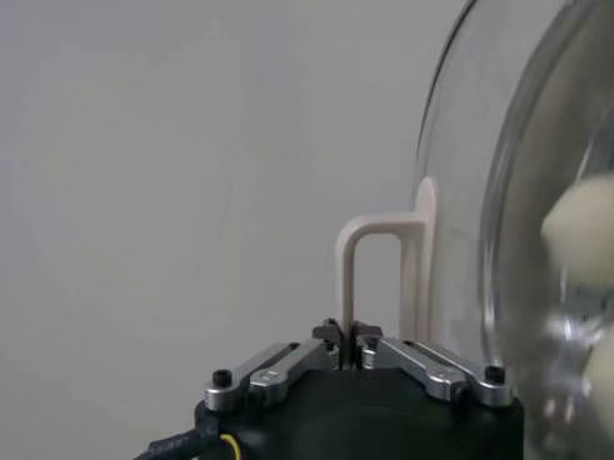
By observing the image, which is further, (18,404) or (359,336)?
(18,404)

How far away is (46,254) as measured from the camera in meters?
0.548

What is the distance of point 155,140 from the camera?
52.8cm

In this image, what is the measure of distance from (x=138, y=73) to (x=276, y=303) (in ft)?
1.111

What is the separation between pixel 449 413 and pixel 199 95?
481mm

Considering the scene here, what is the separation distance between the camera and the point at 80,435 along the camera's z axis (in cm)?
56.2

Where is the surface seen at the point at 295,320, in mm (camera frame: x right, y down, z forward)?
(-14, 117, 531)

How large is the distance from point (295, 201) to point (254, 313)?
0.499 feet

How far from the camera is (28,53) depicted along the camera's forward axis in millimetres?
535

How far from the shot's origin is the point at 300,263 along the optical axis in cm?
52.2

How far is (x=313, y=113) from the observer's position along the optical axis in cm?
50.4

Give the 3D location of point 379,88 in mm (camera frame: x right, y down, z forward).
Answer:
(89, -173, 498)

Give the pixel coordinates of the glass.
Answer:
[483, 188]

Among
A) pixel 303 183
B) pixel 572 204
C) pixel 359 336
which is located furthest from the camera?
pixel 303 183

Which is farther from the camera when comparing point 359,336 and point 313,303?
point 313,303

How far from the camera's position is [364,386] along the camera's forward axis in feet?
0.503

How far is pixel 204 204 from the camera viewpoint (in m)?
0.526

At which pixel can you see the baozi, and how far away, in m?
[602, 230], 0.252 m

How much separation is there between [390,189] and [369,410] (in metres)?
0.397
